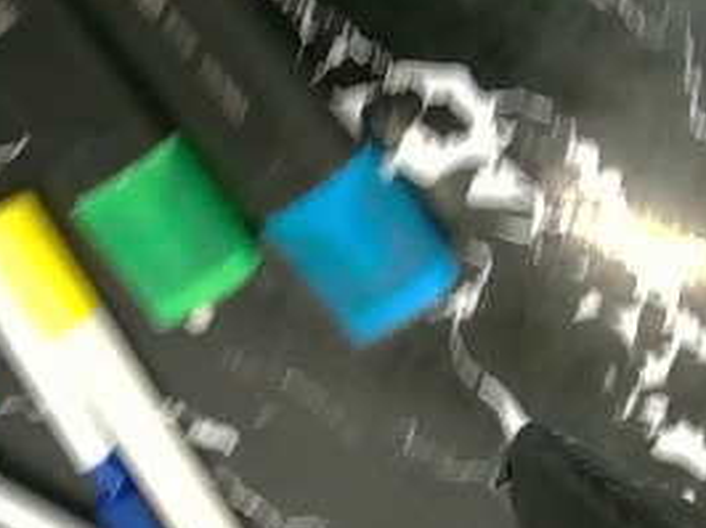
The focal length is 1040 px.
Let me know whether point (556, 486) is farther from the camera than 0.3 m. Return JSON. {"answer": false}
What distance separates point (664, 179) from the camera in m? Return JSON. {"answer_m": 0.209}
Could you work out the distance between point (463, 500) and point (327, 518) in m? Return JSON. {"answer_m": 0.033}
